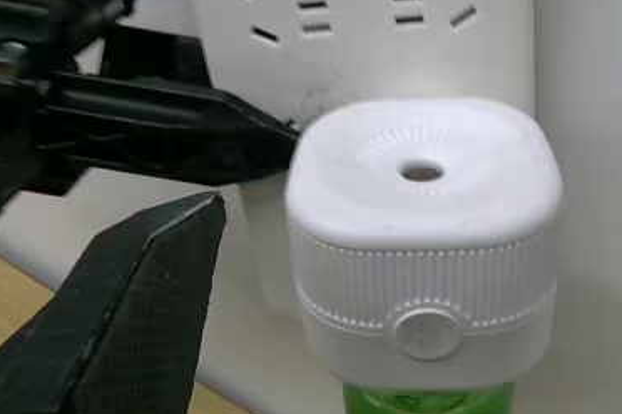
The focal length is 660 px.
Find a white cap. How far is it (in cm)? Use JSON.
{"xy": [423, 201], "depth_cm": 11.1}
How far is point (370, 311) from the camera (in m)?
0.110
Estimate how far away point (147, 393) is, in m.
0.072
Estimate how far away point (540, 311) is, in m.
0.115
